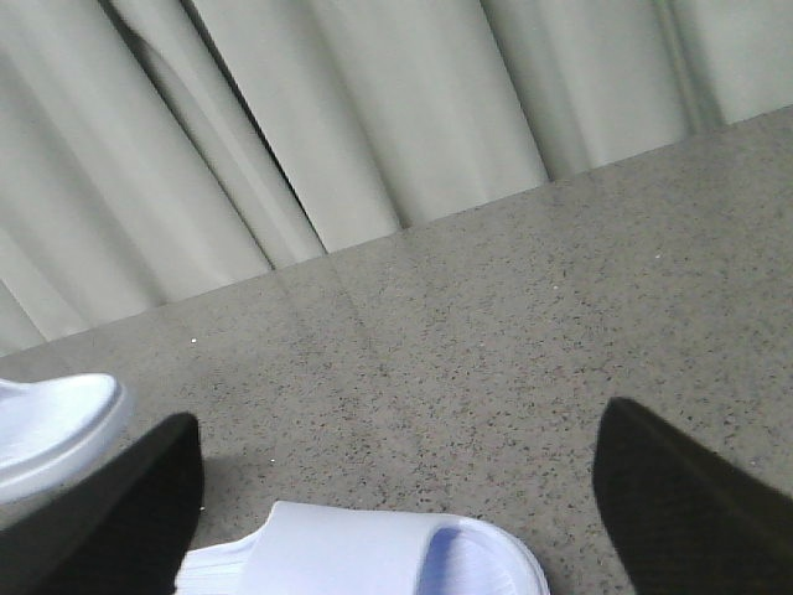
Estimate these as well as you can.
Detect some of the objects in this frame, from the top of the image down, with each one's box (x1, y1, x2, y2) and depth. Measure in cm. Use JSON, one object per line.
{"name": "white curtain", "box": [0, 0, 793, 352], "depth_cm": 68.7}
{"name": "white slipper", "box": [0, 374, 133, 503], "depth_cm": 33.4}
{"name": "white slipper", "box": [176, 502, 549, 595], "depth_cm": 25.8}

